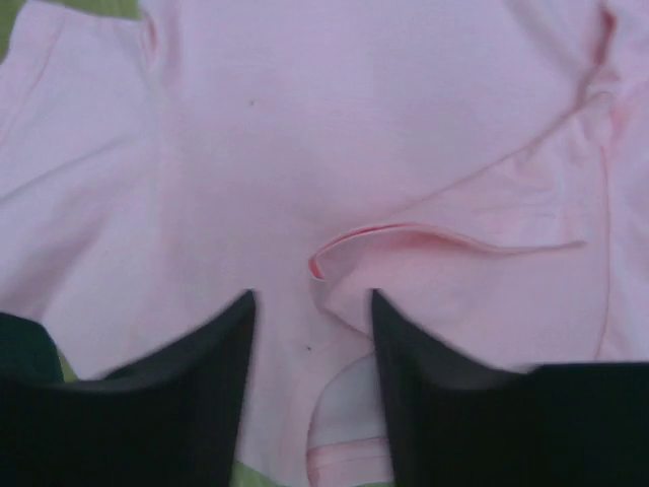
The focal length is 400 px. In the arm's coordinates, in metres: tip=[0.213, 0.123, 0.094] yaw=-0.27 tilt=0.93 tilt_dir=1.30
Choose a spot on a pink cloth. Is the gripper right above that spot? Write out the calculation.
Pink cloth: at (311, 152)
Spot straight below the gripper: (318, 289)
Error right in the picture ≈ -0.003 m
Error up in the picture ≈ 0.078 m
Picture right, in the arm's axes = (cos(yaw), sin(yaw)) = (cos(-0.27), sin(-0.27)) = (0.964, -0.267)
Picture up, in the arm's axes = (-sin(yaw), cos(yaw)) = (0.267, 0.964)
Move = error right × picture right + error up × picture up = -0.003 × (0.964, -0.267) + 0.078 × (0.267, 0.964) = (0.018, 0.076) m
New position = tip + move = (0.213, 0.123) + (0.018, 0.076) = (0.231, 0.199) m
Distance to move = √(0.018² + 0.076²) = 0.078 m
Lined up (within 0.02 m)? 0.078 ≥ 0.02, so no
